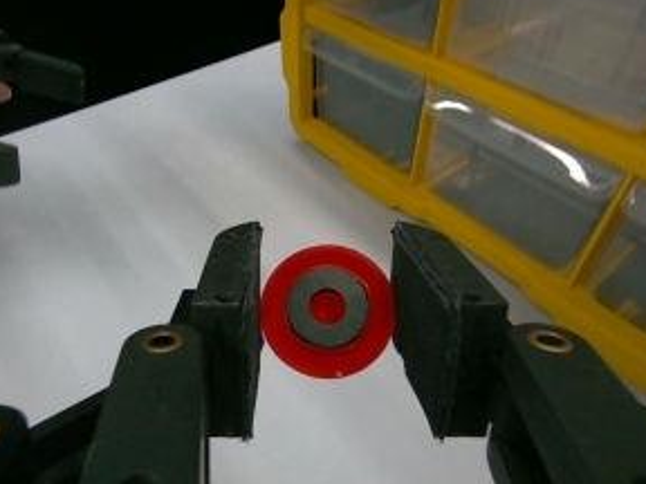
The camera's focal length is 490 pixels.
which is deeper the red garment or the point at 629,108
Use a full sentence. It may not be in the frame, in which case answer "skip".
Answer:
skip
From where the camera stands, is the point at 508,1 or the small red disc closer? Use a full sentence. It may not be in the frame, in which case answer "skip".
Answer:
Of the point at 508,1 and the small red disc, the lower depth value goes to the small red disc.
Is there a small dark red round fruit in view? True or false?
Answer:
False.
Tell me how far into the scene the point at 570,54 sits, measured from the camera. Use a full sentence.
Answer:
The point at 570,54 has a depth from the camera of 23.3 cm.
